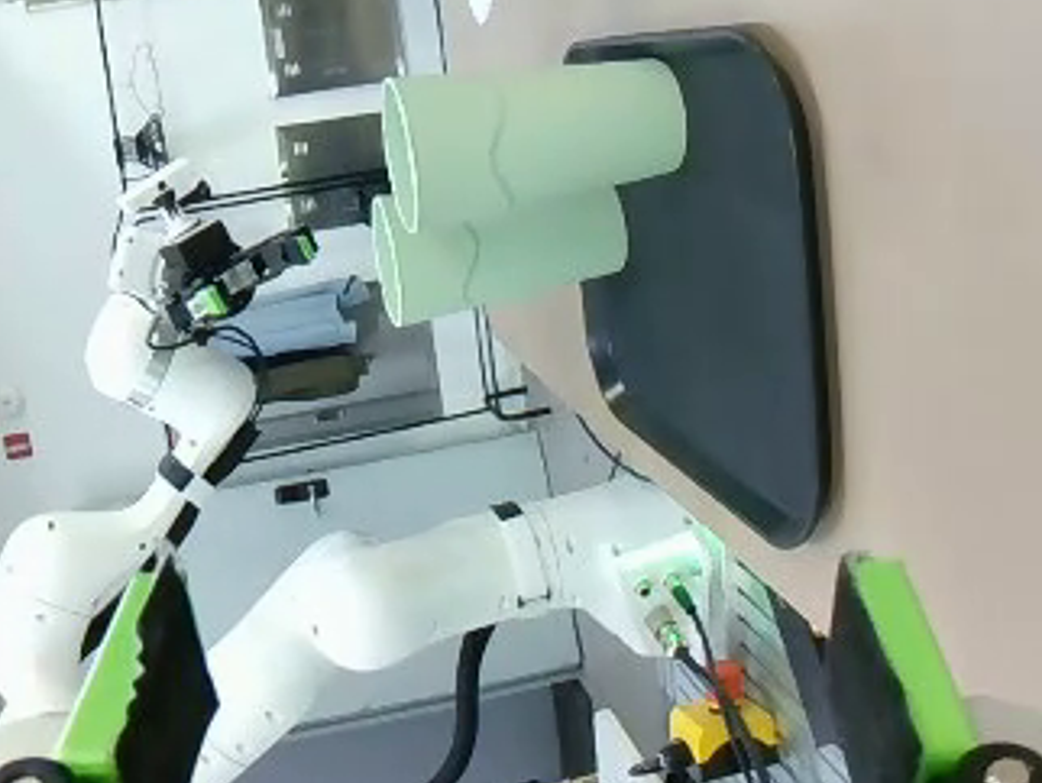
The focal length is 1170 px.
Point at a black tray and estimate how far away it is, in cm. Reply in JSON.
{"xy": [703, 331], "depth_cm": 66.1}
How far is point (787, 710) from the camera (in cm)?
98.5
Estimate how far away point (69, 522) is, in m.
1.106
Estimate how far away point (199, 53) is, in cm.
418.5
